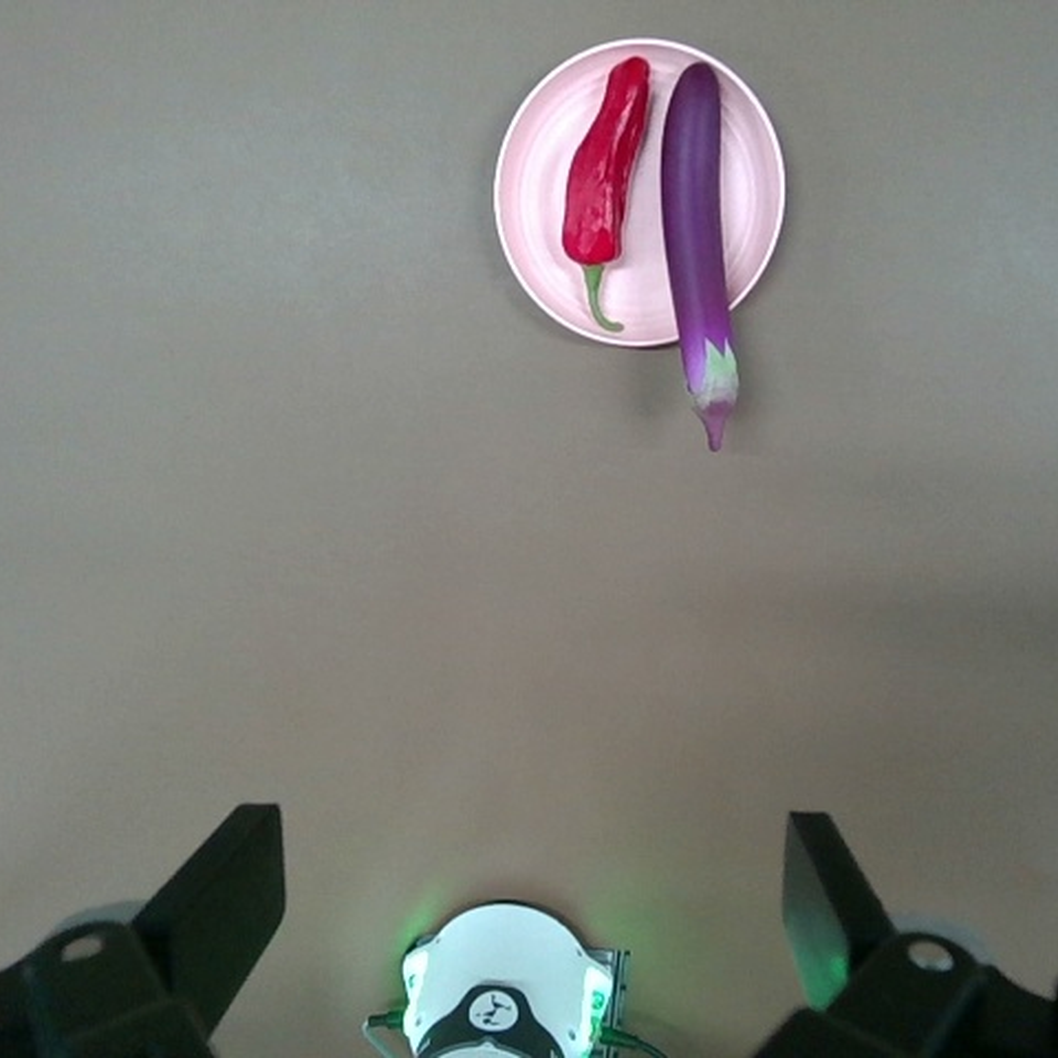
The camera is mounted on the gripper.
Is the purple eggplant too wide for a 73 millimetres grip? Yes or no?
No

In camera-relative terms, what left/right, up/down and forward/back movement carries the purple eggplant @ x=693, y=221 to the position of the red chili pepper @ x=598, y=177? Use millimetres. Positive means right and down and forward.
-62, -33, 10

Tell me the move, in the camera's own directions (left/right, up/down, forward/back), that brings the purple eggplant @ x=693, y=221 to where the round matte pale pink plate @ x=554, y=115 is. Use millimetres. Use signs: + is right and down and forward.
-92, -81, 21

